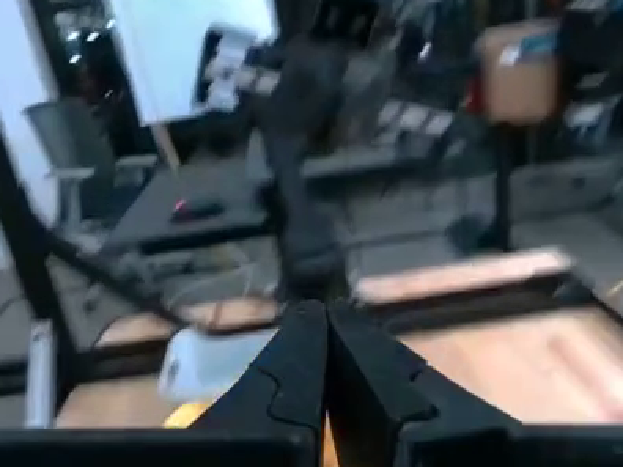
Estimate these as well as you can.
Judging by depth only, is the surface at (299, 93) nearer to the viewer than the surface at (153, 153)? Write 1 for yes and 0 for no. 1
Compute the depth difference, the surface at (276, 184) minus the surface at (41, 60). -2.55 m
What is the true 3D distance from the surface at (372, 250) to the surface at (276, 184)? 2.32 m
